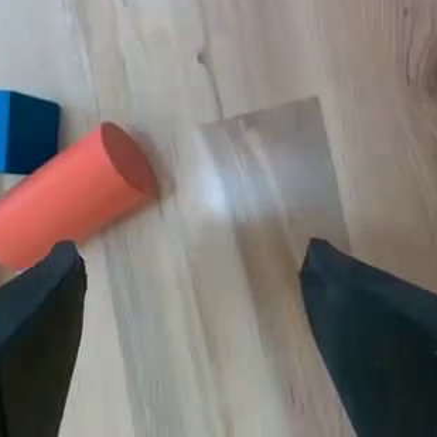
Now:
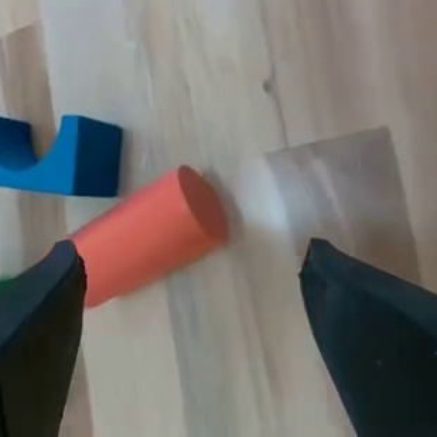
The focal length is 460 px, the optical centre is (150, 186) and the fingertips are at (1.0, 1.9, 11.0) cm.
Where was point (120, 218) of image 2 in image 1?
[44, 180]
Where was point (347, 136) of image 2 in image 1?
[279, 106]
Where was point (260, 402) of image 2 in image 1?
[201, 377]
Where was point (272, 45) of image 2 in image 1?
[206, 17]
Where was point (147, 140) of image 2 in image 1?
[84, 115]
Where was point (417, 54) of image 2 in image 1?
[345, 23]
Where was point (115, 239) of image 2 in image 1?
[39, 201]
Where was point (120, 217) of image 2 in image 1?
[44, 179]
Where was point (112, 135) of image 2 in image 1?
[49, 111]
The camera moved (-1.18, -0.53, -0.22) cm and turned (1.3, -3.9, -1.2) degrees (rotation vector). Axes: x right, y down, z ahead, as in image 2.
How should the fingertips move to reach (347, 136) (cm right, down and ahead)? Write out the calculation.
Same point in image 1: (279, 106)
Lens distortion: small
Corrected for the turn = (279, 106) rotated by (-1.3, 3.9, 1.2) degrees = (315, 118)
Disparity in x = 315 − 347 = -32 px
Pixels from centre = 315 − 150 = 165 px
Depth = (focal length × move right − pixels from centre × move ahead) ÷ disparity = (460 × (-1.18) − 165 × (-0.22)) ÷ (-32) = (-542.8 − (-36.3)) ÷ (-32) = -506.5 ÷ (-32) = 15.8 cm
Right of the camera = (x − centre x) × depth ÷ focal length = (347 − 150) × 15.8 ÷ 460 = 6.8 cm
Down from the camera = (y − centre y) × depth ÷ focal length = (136 − 186) × 15.8 ÷ 460 = -1.7 cm
From the fingertips = (right, down, depth) − fingertips = (6.8, -1.7, 15.8) − (1.0, 1.9, 11.0) = (5.8, -3.6, 4.8) cm
Would the fingertips close on that exact spot? no
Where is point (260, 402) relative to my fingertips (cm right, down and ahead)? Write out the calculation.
Same point in image 1: (201, 377)
Lens distortion: small
Corrected for the turn = (201, 377) rotated by (-1.3, 3.9, 1.2) degrees = (229, 393)
Disparity in x = 229 − 260 = -31 px
Pixels from centre = 229 − 150 = 79 px
Depth = (focal length × move right − pixels from centre × move ahead) ÷ disparity = (460 × (-1.18) − 79 × (-0.22)) ÷ (-31) = (-542.8 − (-17.38)) ÷ (-31) = -525.42 ÷ (-31) = 16.9 cm
Right of the camera = (x − centre x) × depth ÷ focal length = (260 − 150) × 16.9 ÷ 460 = 4.0 cm
Down from the camera = (y − centre y) × depth ÷ focal length = (402 − 186) × 16.9 ÷ 460 = 7.9 cm
From the fingertips = (right, down, depth) − fingertips = (4.0, 7.9, 16.9) − (1.0, 1.9, 11.0) = (3.0, 6.0, 5.9) cm
Would the fingertips close on that exact spot? no
